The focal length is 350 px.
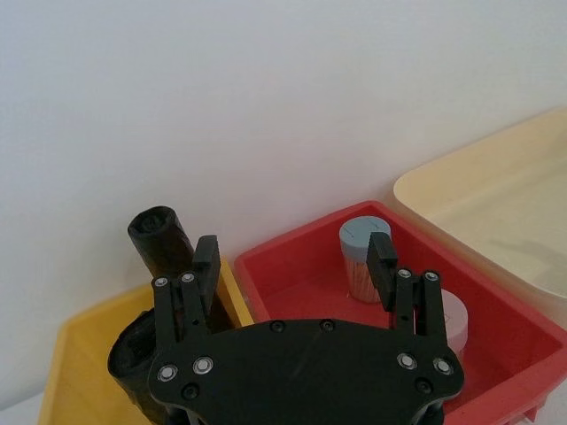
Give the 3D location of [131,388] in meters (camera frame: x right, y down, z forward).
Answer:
(-0.074, 0.086, 0.170)

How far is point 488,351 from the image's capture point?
281 millimetres

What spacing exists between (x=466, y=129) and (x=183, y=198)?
364 mm

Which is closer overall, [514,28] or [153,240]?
[153,240]

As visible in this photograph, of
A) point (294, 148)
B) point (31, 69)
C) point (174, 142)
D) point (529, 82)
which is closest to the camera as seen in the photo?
point (31, 69)

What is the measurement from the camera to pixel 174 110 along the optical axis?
1.011 feet

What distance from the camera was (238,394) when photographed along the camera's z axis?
0.096 meters

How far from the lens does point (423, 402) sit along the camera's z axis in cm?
9.3

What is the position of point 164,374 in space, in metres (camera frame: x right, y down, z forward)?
(-0.035, 0.047, 0.102)

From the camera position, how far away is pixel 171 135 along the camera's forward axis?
316 millimetres

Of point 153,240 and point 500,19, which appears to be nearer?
point 153,240

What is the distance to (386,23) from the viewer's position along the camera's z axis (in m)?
0.352

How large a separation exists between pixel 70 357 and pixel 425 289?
1.108 feet

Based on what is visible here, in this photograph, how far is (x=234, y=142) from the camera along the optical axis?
343 mm

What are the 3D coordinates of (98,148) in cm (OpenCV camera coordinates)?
(-15.7, -5.6, 29.5)

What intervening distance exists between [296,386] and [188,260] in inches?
8.66

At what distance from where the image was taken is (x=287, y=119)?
1.166 ft

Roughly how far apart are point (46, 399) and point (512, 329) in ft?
1.203

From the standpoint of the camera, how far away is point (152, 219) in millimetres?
297

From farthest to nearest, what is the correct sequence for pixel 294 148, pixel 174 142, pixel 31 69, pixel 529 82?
1. pixel 529 82
2. pixel 294 148
3. pixel 174 142
4. pixel 31 69

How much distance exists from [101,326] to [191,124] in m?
0.224

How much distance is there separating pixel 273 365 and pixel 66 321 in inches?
13.00

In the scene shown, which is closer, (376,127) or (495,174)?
(376,127)
